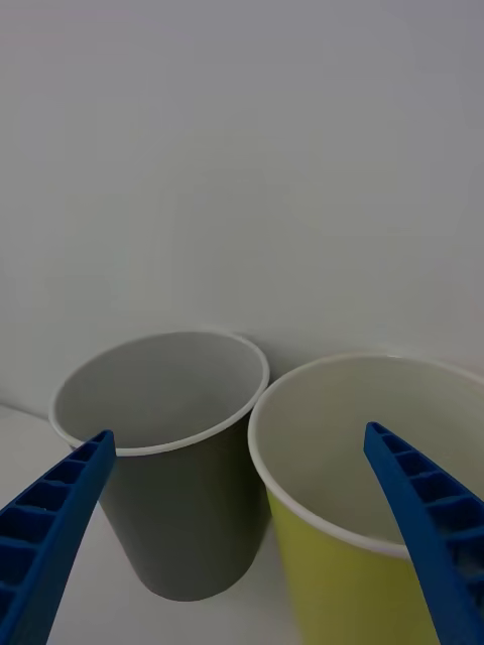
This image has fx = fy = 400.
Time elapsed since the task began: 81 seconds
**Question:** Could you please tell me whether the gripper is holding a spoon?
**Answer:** No, the gripper isn't holding a spoon.

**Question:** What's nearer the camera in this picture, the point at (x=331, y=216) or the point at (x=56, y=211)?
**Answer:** Of the point at (x=56, y=211) and the point at (x=331, y=216), the one nearer the lens is the point at (x=331, y=216).

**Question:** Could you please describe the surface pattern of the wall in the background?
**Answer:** Plain and unpatterned

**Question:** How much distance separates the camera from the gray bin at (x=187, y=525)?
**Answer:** The z-distance from the camera to the gray bin at (x=187, y=525) is 13.8 inches.

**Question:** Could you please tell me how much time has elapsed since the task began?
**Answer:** 81 seconds have elapsed since the task began.

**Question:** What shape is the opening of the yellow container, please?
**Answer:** Round

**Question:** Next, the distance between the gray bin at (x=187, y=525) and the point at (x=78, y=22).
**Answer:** The Euclidean distance from the gray bin at (x=187, y=525) to the point at (x=78, y=22) measures 19.6 inches.

